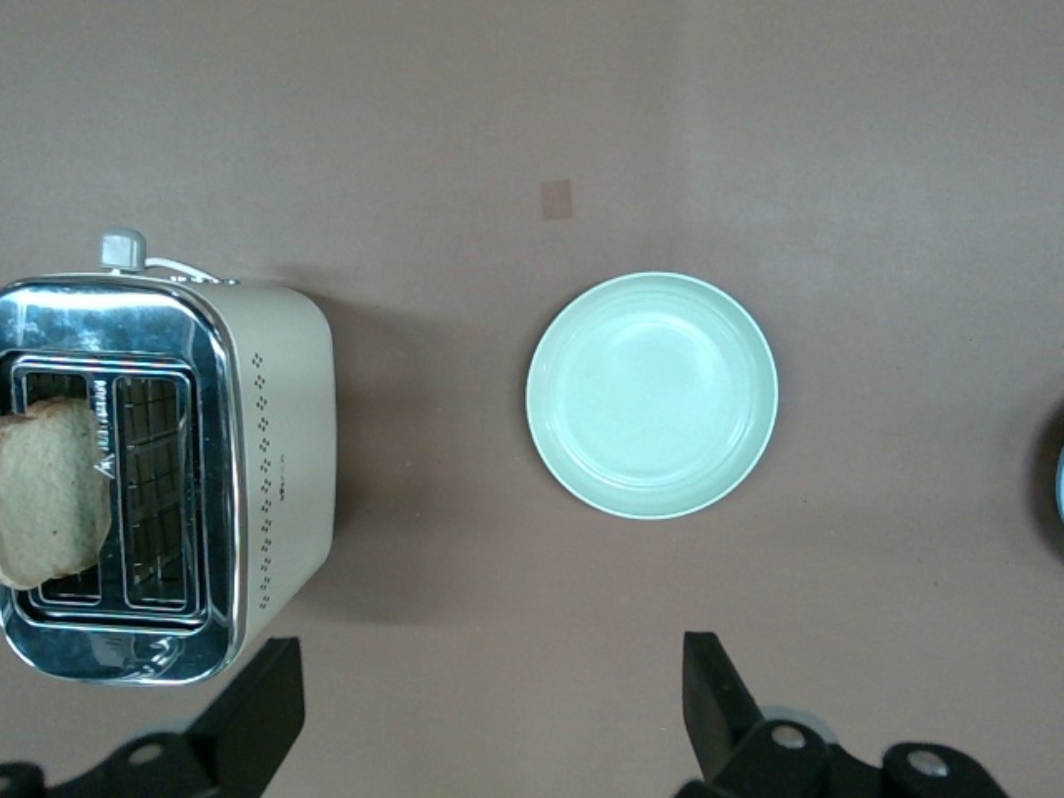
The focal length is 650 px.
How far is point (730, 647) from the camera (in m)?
0.568
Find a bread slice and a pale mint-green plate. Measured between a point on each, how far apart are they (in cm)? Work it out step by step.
Bread slice: pixel (54, 489), depth ≈ 36.0 cm
Pale mint-green plate: pixel (652, 398), depth ≈ 52.7 cm
Difference across the image ≈ 37.1 cm
Depth difference = 52.7 − 36.0 = 16.7 cm
Distance = √(difference across the image² + depth difference²) = √(37.1² + 16.7²) = 40.7 cm
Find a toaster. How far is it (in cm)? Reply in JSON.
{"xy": [205, 378], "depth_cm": 35.8}
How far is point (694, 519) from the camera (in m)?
0.550
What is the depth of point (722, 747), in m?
0.117
